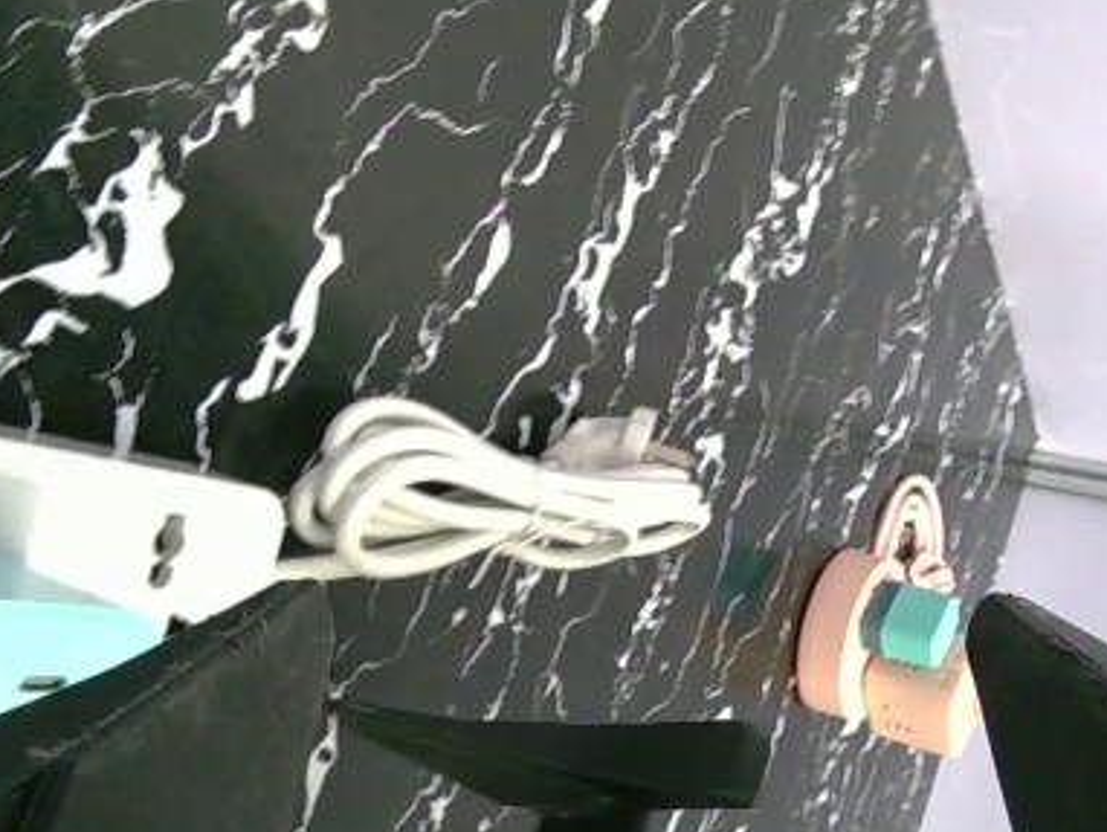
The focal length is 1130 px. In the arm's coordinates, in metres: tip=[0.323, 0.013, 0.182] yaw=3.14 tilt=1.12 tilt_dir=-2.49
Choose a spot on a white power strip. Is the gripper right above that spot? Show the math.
White power strip: at (169, 543)
Going straight down, the gripper lands at: (35, 442)
Gap right in the image ≈ 0.028 m
Gap up in the image ≈ -0.030 m
Image right, in the arm's axes = (cos(yaw), sin(yaw)) = (cos(3.14), sin(3.14)) = (-1.000, 0.002)
Image up, in the arm's axes = (-sin(yaw), cos(yaw)) = (-0.002, -1.000)
Move = gap right · image right + gap up · image up = 0.028 · (-1.000, 0.002) + (-0.030) · (-0.002, -1.000) = (-0.028, 0.030) m
New position = tip + move = (0.323, 0.013) + (-0.028, 0.030) = (0.295, 0.043) m
Length of the move = √((-0.028)² + 0.030²) = 0.041 m
Lined up (within 0.02 m)? 0.041 ≥ 0.02, so no
